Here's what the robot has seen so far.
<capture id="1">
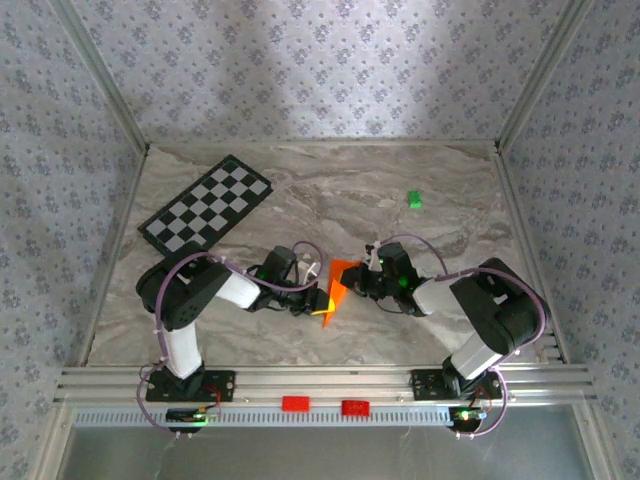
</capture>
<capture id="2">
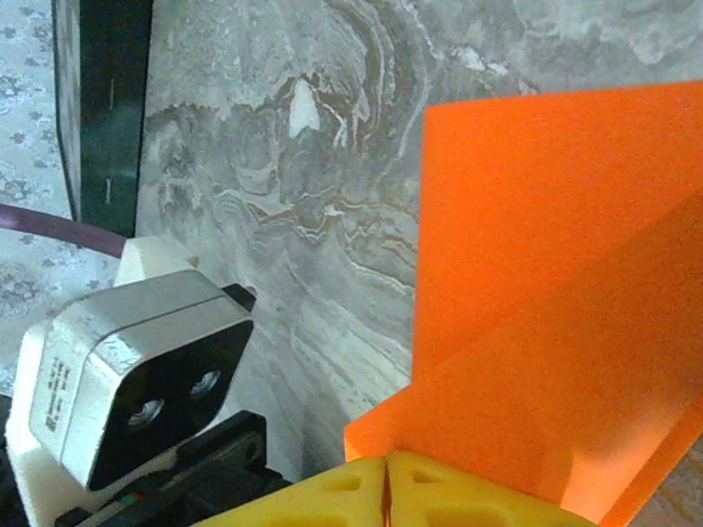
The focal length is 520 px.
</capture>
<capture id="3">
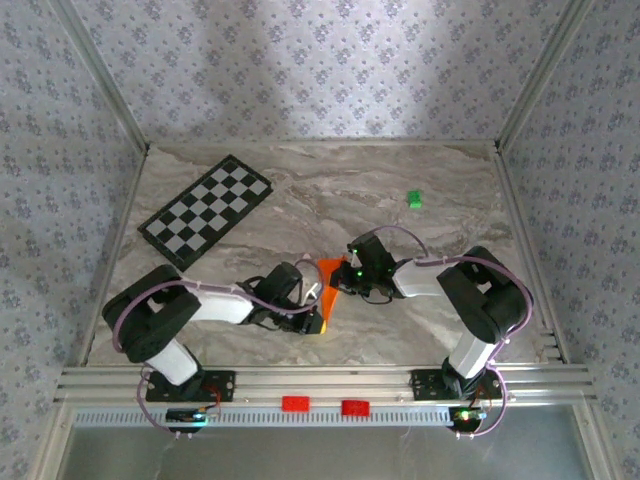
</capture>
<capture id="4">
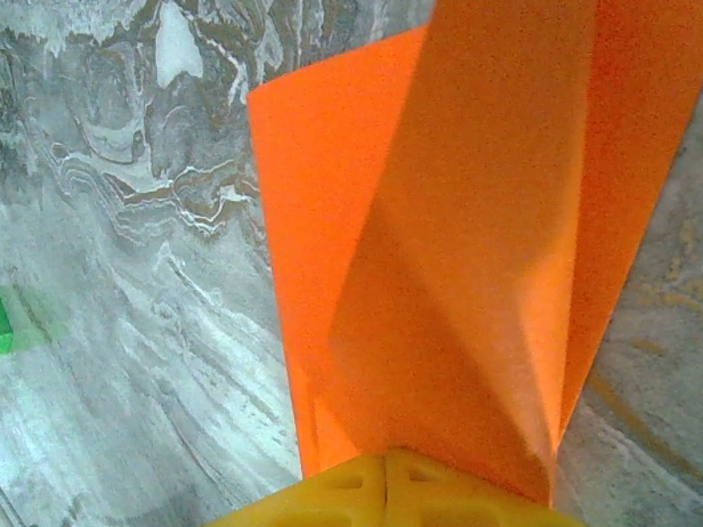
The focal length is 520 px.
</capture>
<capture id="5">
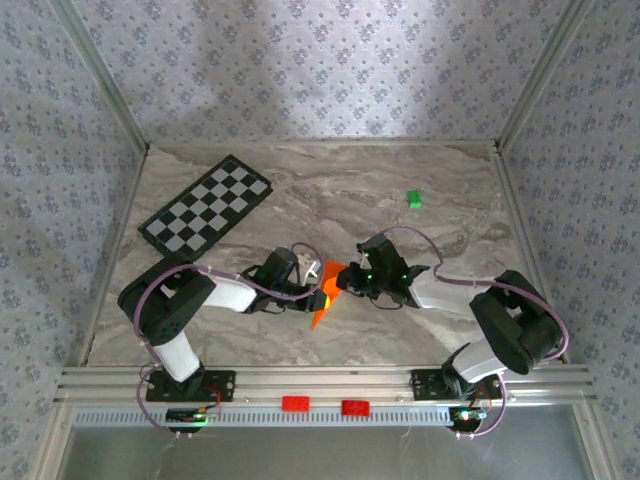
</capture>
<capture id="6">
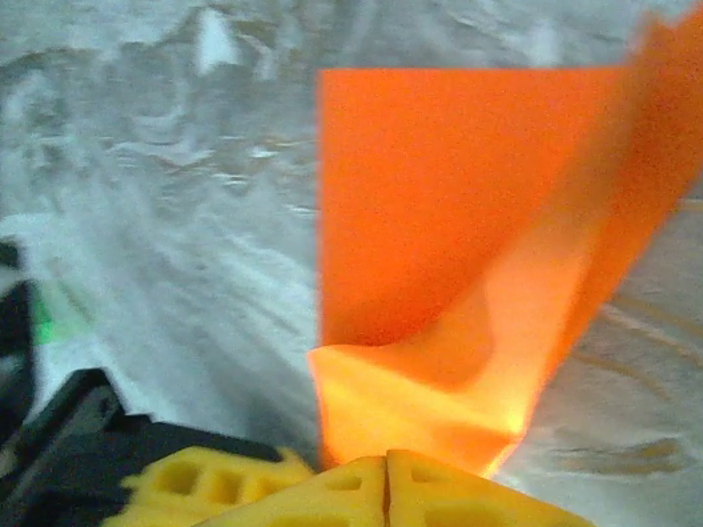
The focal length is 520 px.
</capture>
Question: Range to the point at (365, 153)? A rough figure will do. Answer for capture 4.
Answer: Close to 0.08 meters.

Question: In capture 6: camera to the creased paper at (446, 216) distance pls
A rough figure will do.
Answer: It's roughly 0.10 meters from the lens.

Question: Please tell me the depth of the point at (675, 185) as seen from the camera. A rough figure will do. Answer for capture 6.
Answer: 0.07 meters.

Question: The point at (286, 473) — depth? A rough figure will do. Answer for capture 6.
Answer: 0.14 meters from the camera.

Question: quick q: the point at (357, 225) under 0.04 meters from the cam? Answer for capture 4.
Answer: nope

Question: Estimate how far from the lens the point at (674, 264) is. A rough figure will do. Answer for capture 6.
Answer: Maybe 0.08 meters.

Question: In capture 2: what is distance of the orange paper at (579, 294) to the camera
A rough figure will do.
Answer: It's roughly 0.06 meters from the lens.

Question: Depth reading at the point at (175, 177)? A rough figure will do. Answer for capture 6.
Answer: I'd say 0.19 meters.

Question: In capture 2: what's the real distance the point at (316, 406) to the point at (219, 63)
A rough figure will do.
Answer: Looks like 0.16 meters.

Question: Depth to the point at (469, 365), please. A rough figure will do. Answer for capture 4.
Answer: Its depth is about 0.07 meters.

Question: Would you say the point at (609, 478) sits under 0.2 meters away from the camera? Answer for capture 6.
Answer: yep

